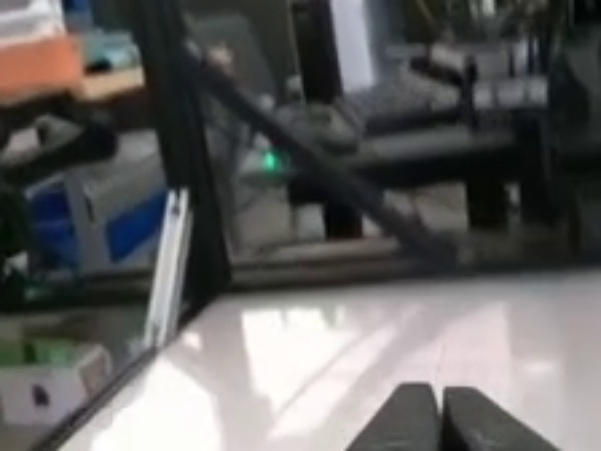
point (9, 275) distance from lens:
1.09 meters
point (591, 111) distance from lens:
0.57 meters
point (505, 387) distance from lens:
0.61 meters
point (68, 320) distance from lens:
1.02 meters
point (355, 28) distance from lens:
2.67 meters
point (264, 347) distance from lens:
0.79 meters
